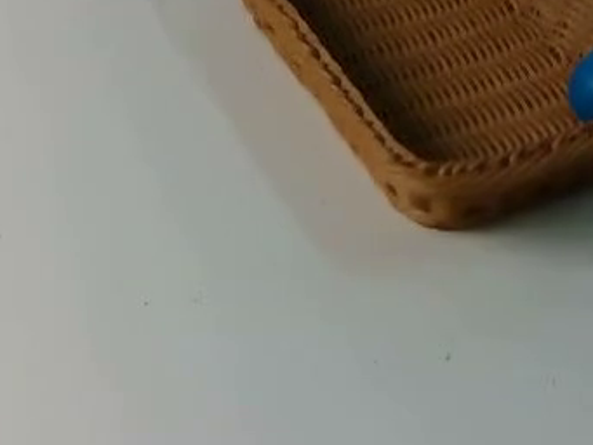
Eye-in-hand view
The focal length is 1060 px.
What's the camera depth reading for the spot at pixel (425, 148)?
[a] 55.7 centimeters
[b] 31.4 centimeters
a
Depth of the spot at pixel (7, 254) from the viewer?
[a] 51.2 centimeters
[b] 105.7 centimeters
a
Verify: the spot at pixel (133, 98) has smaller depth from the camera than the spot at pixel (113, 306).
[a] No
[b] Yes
a
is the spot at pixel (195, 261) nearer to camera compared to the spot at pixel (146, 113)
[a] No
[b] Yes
b
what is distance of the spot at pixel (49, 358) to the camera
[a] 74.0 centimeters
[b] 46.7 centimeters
b
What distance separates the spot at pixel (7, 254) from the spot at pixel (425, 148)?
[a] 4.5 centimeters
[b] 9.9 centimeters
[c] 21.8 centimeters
c
